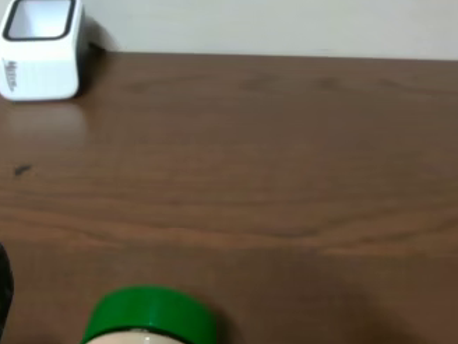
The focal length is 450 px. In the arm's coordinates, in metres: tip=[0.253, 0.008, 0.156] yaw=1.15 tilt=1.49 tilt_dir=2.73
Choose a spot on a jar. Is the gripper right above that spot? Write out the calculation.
Jar: at (150, 336)
Going straight down, the gripper lands: below the image
Gap right in the image ≈ -0.040 m
Gap up in the image ≈ 0.057 m
Image right, in the arm's axes = (cos(yaw), sin(yaw)) = (cos(1.15), sin(1.15)) = (0.408, 0.913)
Image up, in the arm's axes = (-sin(yaw), cos(yaw)) = (-0.913, 0.408)
Move = gap right × image right + gap up × image up = -0.040 × (0.408, 0.913) + 0.057 × (-0.913, 0.408) = (-0.068, -0.013) m
New position = tip + move = (0.253, 0.008) + (-0.068, -0.013) = (0.185, -0.005) m
Distance to move = √((-0.068)² + (-0.013)²) = 0.069 m
Lined up (within 0.02 m)? 0.069 ≥ 0.02, so no
